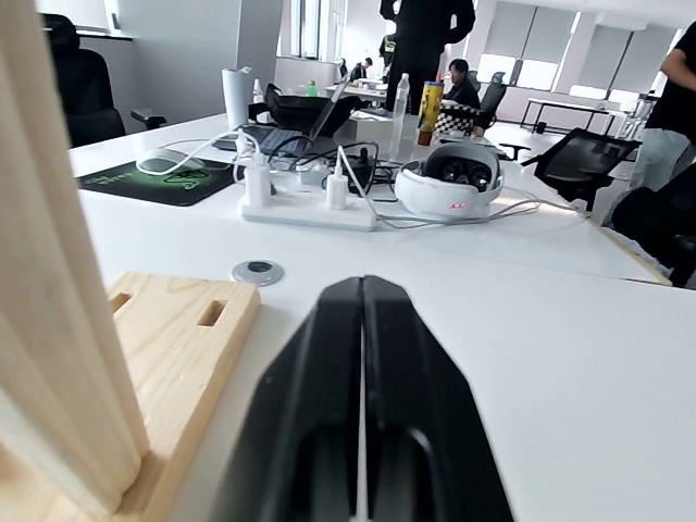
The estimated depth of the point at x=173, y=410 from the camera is 0.206 m.
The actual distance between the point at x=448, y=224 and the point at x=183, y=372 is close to 0.494 m.
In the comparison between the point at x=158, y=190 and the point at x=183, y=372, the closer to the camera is the point at x=183, y=372.
